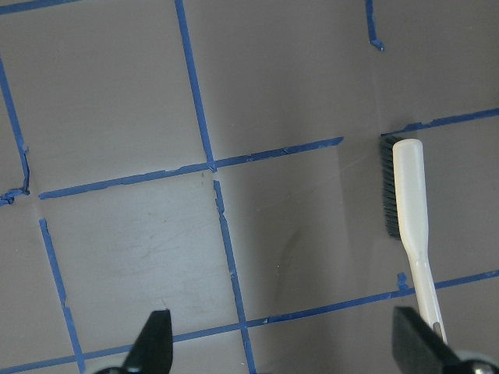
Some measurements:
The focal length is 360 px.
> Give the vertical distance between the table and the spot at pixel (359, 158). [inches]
0.0 in.
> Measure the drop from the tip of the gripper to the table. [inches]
13.6 in.
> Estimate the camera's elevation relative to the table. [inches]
19.5 in.
